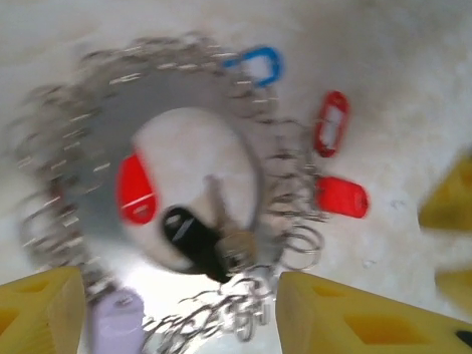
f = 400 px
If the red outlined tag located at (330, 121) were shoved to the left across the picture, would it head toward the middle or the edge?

The middle.

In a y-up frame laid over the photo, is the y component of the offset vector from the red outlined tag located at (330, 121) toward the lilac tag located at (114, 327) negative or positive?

Negative.

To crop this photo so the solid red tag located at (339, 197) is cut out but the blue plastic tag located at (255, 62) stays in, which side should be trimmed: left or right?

Right.

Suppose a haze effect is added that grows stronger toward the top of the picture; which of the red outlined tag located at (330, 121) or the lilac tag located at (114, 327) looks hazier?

The red outlined tag.

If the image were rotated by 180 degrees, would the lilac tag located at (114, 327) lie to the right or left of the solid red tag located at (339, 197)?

Right.

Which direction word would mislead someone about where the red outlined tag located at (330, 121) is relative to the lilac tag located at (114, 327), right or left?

Left.

